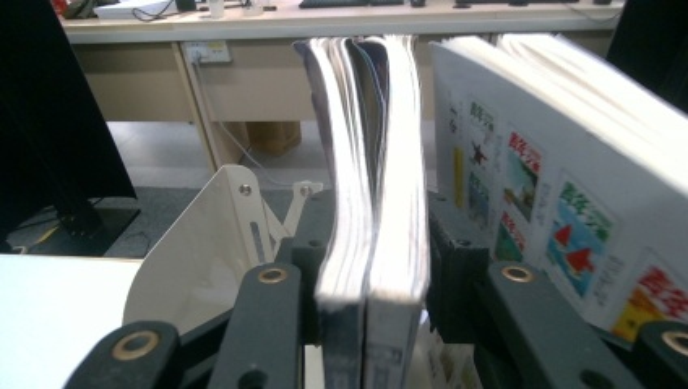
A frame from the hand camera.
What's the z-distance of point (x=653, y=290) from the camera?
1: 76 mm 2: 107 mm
1
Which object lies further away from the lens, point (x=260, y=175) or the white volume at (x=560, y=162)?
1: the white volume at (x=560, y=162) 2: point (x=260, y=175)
2
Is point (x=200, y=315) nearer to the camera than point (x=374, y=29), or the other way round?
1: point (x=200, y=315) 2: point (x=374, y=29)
1
